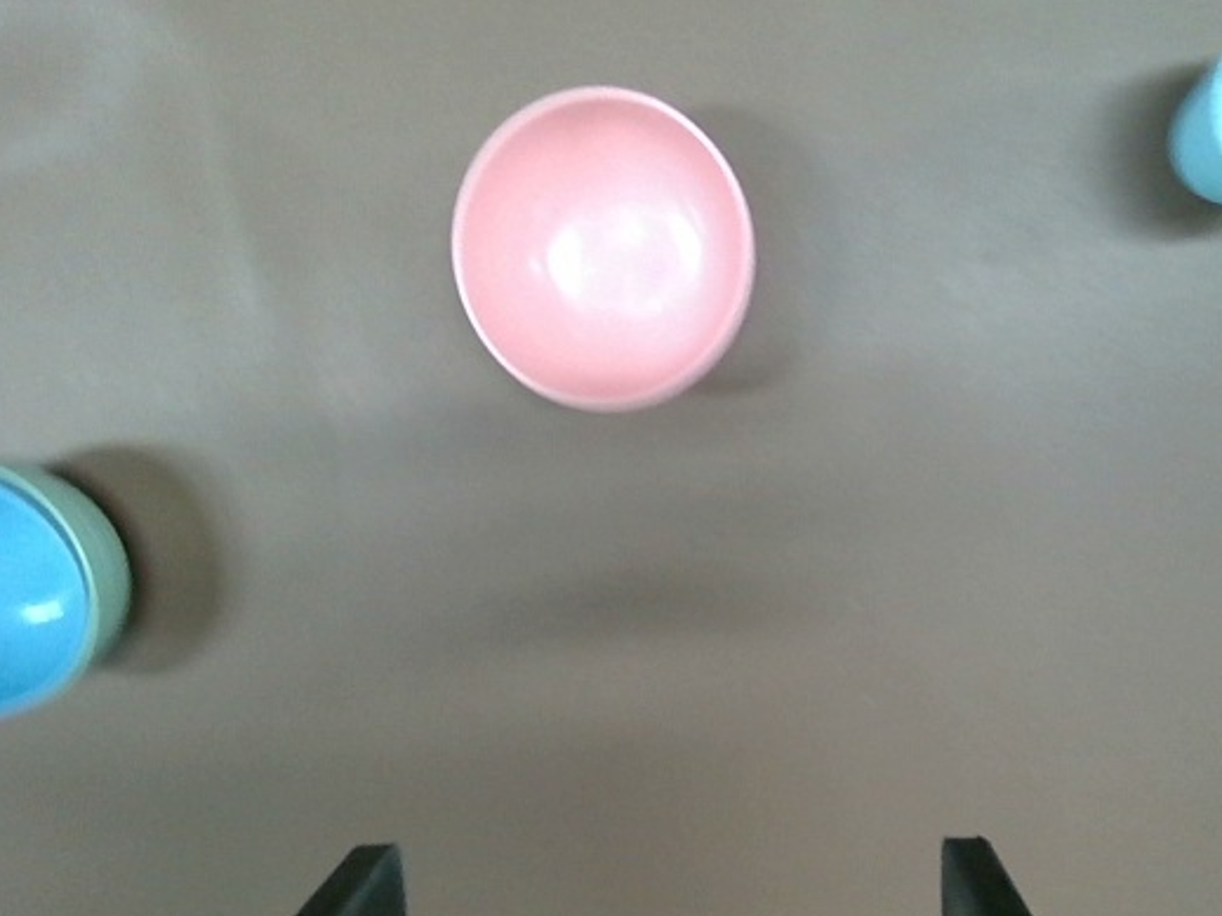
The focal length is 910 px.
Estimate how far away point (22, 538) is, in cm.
48.8
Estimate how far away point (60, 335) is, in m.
0.495
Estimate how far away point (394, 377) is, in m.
0.476
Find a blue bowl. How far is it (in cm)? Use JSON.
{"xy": [22, 594], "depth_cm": 49.8}
